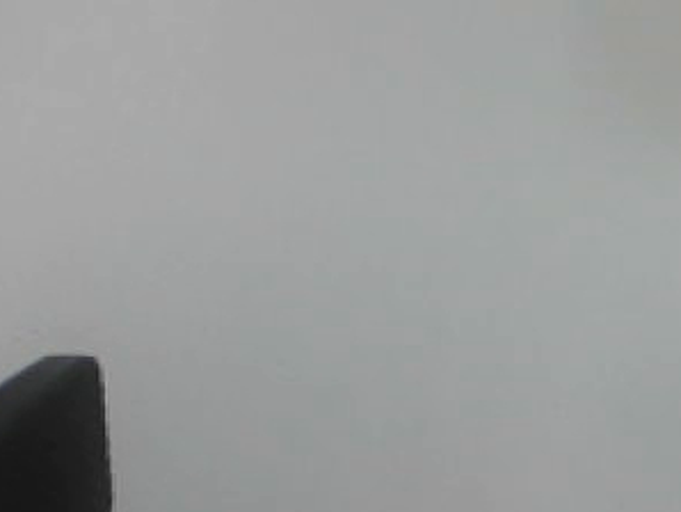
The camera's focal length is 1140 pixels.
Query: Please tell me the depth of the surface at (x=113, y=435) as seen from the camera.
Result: Its depth is about 40.1 centimetres.
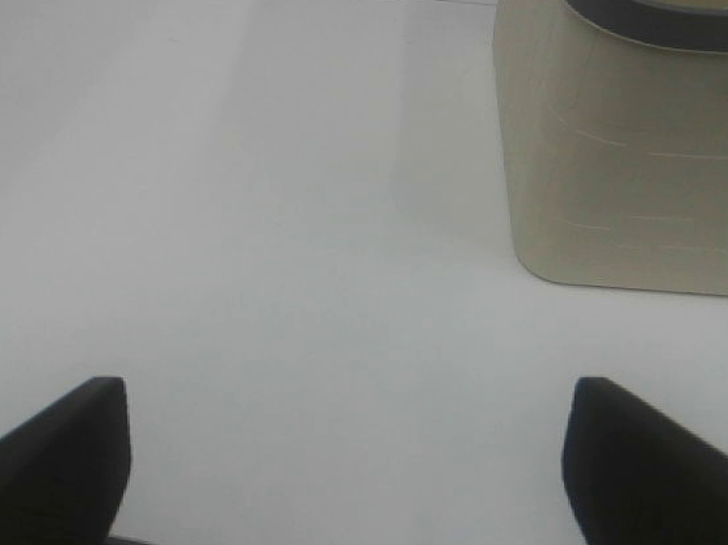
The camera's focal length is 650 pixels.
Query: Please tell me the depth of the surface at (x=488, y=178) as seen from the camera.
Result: Its depth is about 51.1 centimetres.
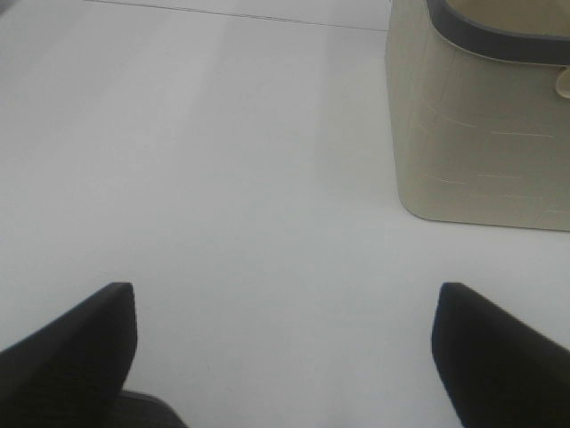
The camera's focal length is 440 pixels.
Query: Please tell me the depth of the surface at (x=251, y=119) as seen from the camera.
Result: Its depth is about 54.1 centimetres.
